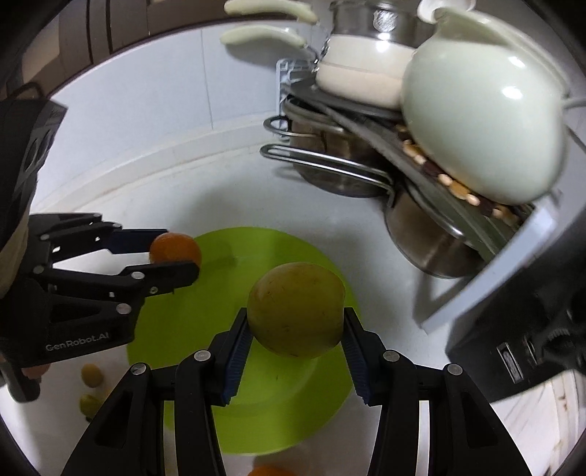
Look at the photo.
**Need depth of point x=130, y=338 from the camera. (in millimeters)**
71

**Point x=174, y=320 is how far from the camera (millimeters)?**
188

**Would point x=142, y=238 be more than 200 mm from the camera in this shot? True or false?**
False.

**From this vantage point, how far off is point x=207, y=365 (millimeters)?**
66

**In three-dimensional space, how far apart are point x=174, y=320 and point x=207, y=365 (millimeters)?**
152

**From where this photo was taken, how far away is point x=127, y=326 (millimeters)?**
71

